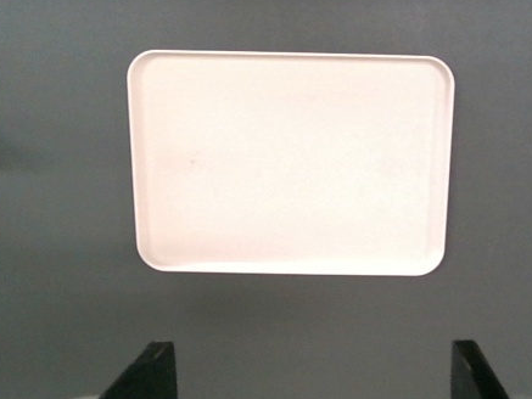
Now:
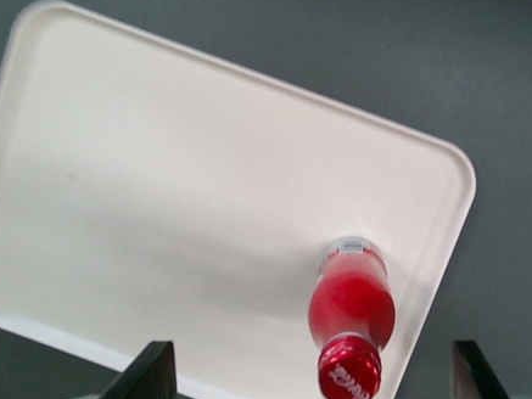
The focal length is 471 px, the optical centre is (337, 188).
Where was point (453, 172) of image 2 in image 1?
[435, 74]
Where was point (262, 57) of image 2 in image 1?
[288, 41]
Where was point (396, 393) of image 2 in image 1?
[445, 230]
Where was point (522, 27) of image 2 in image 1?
out of view
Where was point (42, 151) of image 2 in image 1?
[168, 151]
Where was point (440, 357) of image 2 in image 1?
[466, 197]
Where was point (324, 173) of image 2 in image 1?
[353, 103]
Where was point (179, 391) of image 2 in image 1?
[307, 275]
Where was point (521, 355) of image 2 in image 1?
[518, 178]
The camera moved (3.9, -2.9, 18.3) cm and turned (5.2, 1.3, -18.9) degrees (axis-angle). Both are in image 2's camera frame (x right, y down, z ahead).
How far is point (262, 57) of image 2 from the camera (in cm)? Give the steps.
In image 1: (288, 41)
Lens distortion: small
Without the rotation = (288, 41) rotated by (-5.2, -1.3, 18.9) degrees = (321, 76)
Parallax in x = 321 − 262 = 59 px
Pixels from centre = 321 − 337 = -16 px
Depth = (focal length × move right − pixels from centre × move ahead) / parallax = (471 × 3.9 − (-16) × 18.3) / 59 = (1836.9 − (-292.8)) / 59 = 2129.7 / 59 = 36.1 cm
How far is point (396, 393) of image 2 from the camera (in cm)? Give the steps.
In image 1: (445, 230)
Lens distortion: small
Without the rotation = (445, 230) rotated by (-5.2, -1.3, 18.9) degrees = (409, 304)
Parallax in y = 304 − 393 = -89 px
Pixels from centre = 304 − 188 = 116 px
Depth = (focal length × move down − pixels from centre × move ahead) / parallax = (471 × (-2.9) − 116 × 18.3) / (-89) = (-1365.9 − 2122.8) / (-89) = -3488.7 / (-89) = 39.2 cm
